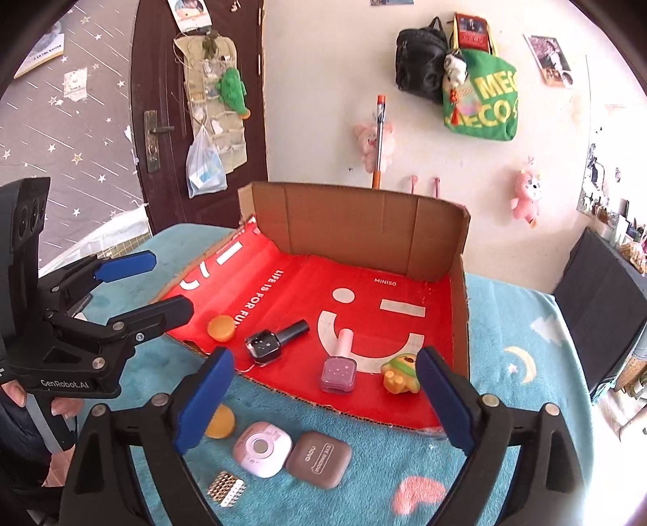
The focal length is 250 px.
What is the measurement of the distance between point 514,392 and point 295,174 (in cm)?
141.2

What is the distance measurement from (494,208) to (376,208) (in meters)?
0.965

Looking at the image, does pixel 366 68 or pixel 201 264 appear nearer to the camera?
pixel 201 264

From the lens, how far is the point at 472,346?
0.900ft

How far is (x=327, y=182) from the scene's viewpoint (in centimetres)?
128.1

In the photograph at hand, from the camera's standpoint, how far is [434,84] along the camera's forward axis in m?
0.651

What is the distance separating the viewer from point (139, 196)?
26.56 inches

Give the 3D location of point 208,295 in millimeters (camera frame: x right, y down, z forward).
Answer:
(-169, 21, 334)

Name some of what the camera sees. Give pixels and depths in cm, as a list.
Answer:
- teal-covered table (526, 324): 29.4 cm
- pink case (263, 449): 16.8 cm
- dark door (162, 121): 67.6 cm
- brown case (320, 459): 16.7 cm

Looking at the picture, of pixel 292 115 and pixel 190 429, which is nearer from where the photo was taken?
pixel 190 429

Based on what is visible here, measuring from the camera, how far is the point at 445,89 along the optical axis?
64.3cm

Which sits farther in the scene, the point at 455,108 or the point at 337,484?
the point at 455,108

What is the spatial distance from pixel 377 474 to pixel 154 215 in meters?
1.073

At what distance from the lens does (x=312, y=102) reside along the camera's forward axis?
1041 millimetres

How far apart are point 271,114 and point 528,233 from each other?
150.8 centimetres

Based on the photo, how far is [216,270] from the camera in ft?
1.188

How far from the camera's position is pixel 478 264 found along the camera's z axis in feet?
3.684

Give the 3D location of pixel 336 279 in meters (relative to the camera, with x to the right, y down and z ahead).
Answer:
(0.019, -0.002, 0.389)
